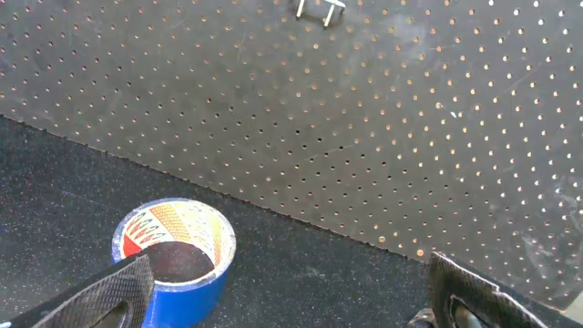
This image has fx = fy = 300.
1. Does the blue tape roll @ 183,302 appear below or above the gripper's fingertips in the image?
Below
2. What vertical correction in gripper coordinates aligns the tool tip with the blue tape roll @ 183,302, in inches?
Down 3.9 inches
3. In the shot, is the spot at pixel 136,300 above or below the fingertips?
Below
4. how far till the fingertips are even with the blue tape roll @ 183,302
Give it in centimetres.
5.7 centimetres
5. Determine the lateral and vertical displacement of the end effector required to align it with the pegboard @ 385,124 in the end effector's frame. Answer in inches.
Right 3.8 inches, down 1.4 inches
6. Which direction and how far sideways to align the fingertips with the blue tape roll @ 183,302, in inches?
Left 2.8 inches
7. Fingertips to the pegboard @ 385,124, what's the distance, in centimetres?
25.0 centimetres
